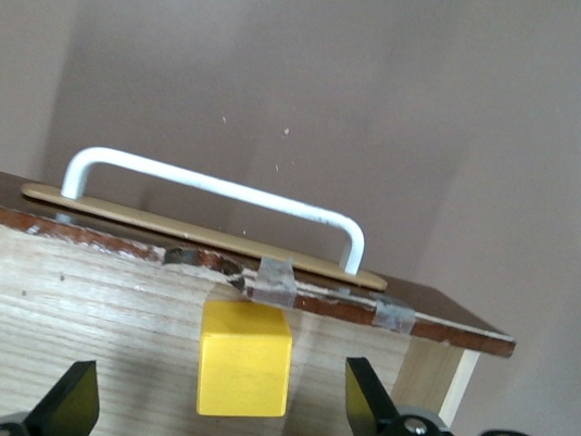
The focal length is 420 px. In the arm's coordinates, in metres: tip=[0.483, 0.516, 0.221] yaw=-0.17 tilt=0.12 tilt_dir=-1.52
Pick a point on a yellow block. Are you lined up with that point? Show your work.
Yellow block: pixel (245, 341)
Spot straight below the gripper: (228, 222)
Offset right in the image ≈ 0.010 m
Offset up in the image ≈ -0.021 m
Image right, in the arm's axes = (cos(yaw), sin(yaw)) = (cos(-0.17), sin(-0.17)) = (0.986, -0.169)
Image up, in the arm's axes = (-sin(yaw), cos(yaw)) = (0.169, 0.986)
Move = offset right * image right + offset up * image up = 0.010 * (0.986, -0.169) + (-0.021) * (0.169, 0.986) = (0.006, -0.022) m
Goal = tip + move = (0.483, 0.516) + (0.006, -0.022) = (0.489, 0.494) m
Length of the move = sqrt(0.006^2 + (-0.022)^2) = 0.023 m
Lined up (within 0.02 m)? 0.023 >= 0.02, so no
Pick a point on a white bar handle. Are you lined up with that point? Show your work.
White bar handle: pixel (87, 158)
Spot straight below the gripper: (228, 222)
Offset right in the image ≈ -0.070 m
Offset up in the image ≈ 0.075 m
Image right, in the arm's axes = (cos(yaw), sin(yaw)) = (cos(-0.17), sin(-0.17)) = (0.986, -0.169)
Image up, in the arm's axes = (-sin(yaw), cos(yaw)) = (0.169, 0.986)
Move = offset right * image right + offset up * image up = -0.070 * (0.986, -0.169) + 0.075 * (0.169, 0.986) = (-0.056, 0.086) m
Goal = tip + move = (0.483, 0.516) + (-0.056, 0.086) = (0.427, 0.602) m
Length of the move = sqrt((-0.056)^2 + 0.086^2) = 0.103 m
Lined up (within 0.02 m)? 0.103 >= 0.02, so no
